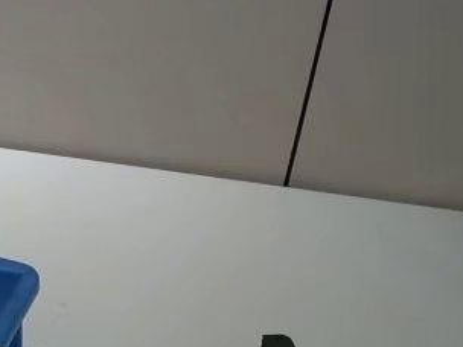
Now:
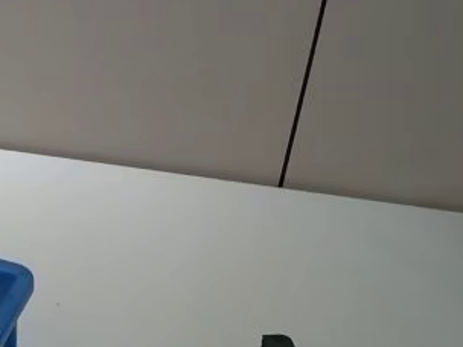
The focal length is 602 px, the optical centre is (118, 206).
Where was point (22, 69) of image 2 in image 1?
[26, 68]
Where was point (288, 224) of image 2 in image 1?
[294, 223]
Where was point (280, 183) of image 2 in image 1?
[286, 182]
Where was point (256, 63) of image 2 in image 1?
[262, 61]
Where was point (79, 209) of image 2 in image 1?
[84, 208]
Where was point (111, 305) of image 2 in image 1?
[117, 304]
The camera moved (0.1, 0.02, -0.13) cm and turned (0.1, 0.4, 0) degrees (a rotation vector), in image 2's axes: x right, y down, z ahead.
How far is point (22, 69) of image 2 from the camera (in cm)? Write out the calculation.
In image 1: (26, 68)
Lens distortion: small
Corrected for the turn = (26, 68) rotated by (-0.1, -0.4, 0) degrees = (22, 69)
Parallax in x = 22 - 22 = 0 px, too small to triangulate
Estimated depth ≈ 57.3 cm
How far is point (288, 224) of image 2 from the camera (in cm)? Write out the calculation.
In image 1: (294, 223)
Lens distortion: small
Corrected for the turn = (294, 223) rotated by (-0.1, -0.4, 0) degrees = (289, 224)
Parallax in x = 289 - 288 = 1 px, too small to triangulate
Estimated depth ≈ 52.8 cm
